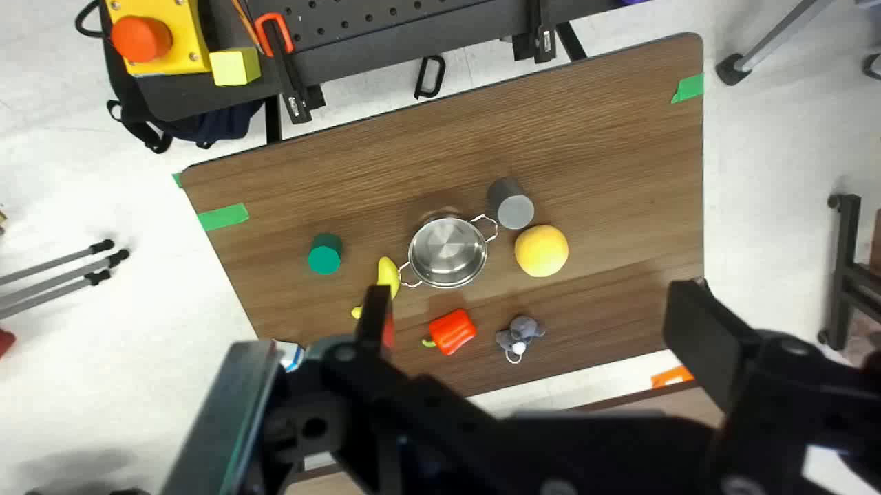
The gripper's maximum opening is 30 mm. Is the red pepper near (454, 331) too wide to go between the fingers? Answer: Yes.
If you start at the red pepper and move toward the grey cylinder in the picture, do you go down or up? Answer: up
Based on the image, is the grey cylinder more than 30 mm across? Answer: Yes.
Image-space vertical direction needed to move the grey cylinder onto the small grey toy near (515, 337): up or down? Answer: down
